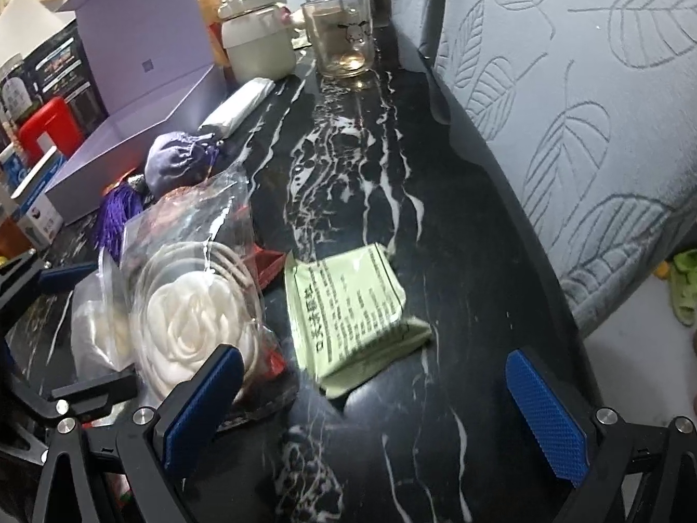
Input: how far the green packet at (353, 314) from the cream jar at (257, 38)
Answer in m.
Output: Around 0.401 m.
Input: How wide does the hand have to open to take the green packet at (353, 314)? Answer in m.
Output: Around 0.051 m.
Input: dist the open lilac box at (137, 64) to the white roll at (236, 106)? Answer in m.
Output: Around 0.247 m.
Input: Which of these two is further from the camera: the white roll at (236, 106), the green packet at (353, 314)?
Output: The white roll.
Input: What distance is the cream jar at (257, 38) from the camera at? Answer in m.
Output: Around 0.338 m.
